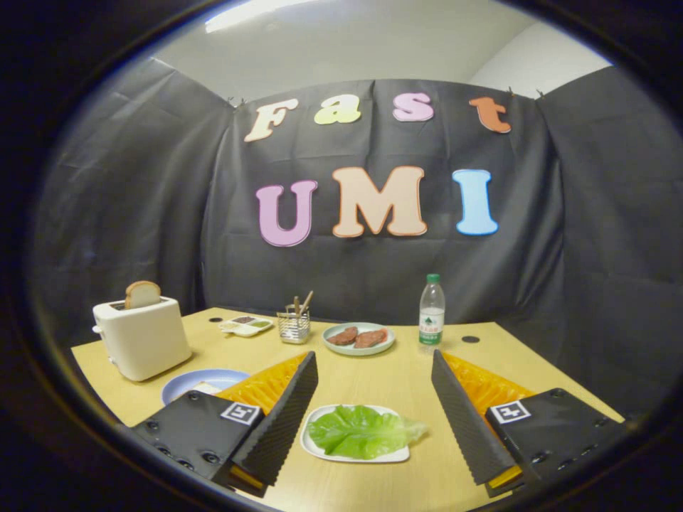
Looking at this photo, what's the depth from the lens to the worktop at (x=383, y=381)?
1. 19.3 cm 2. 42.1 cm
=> 2
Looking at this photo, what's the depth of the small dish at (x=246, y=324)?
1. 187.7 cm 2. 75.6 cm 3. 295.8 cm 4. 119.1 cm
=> 2
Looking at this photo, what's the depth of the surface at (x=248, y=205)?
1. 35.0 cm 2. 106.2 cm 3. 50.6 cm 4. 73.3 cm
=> 2
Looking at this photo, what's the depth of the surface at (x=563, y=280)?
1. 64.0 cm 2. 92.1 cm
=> 1
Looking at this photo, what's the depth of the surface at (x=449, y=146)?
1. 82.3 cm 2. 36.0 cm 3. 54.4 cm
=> 1
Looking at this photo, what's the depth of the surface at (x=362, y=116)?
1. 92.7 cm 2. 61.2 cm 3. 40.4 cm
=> 1
